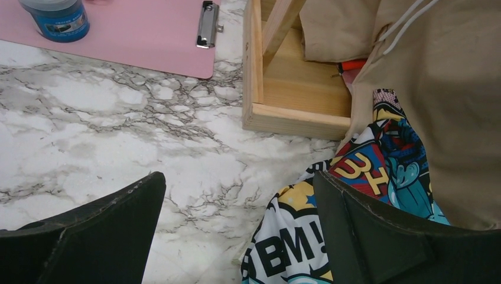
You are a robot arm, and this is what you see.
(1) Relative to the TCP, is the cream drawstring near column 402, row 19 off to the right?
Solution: Yes.
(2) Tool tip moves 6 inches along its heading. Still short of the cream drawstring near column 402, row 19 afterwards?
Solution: Yes.
